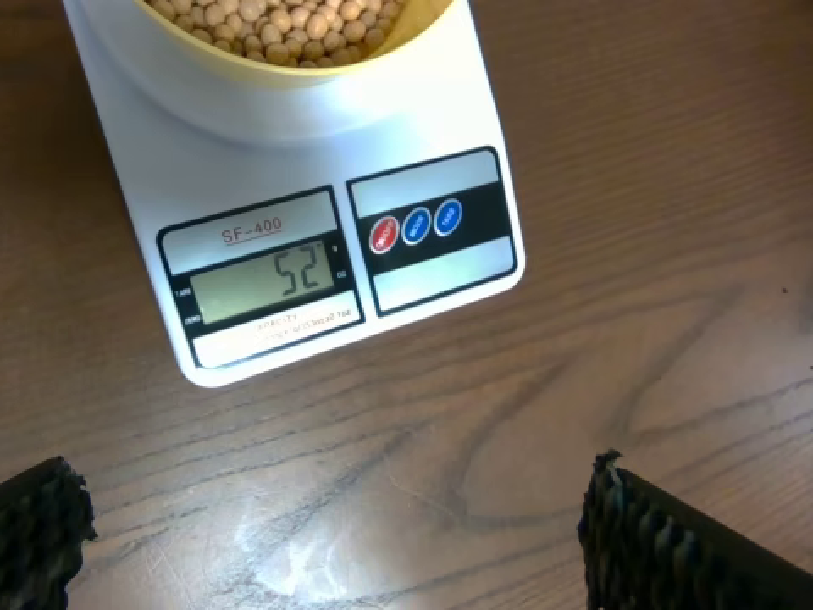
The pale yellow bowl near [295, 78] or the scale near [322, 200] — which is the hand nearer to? pale yellow bowl
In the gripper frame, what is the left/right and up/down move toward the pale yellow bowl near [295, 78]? left by 0.5 inches, up by 2.4 inches
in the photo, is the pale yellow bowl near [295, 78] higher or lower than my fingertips higher
